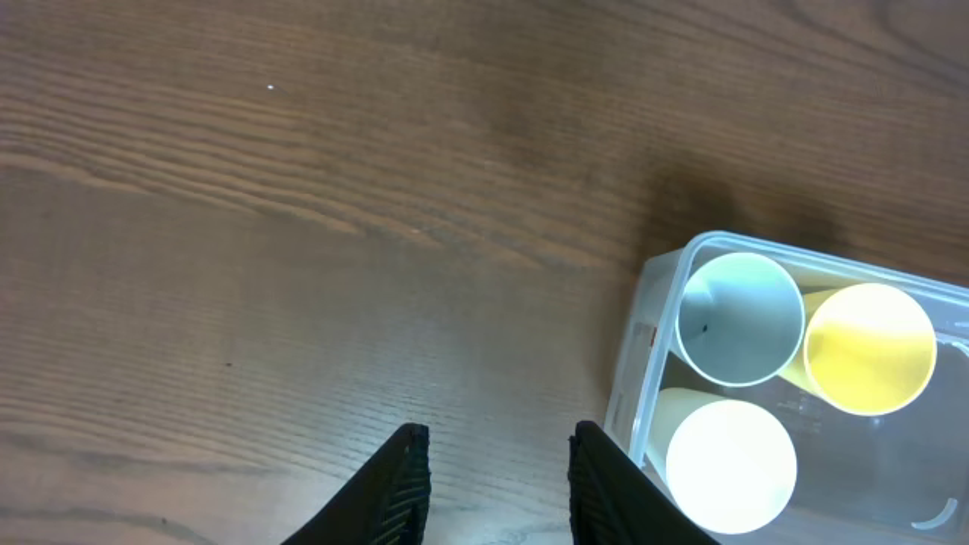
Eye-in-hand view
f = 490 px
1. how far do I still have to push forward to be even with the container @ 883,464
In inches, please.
About 8.1 in.
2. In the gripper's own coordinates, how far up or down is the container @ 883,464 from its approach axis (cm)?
The up/down move of the end effector in its own frame that lines it up with the container @ 883,464 is 22.8 cm down.
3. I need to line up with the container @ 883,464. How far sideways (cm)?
30.8 cm to the right to line up with the container @ 883,464.
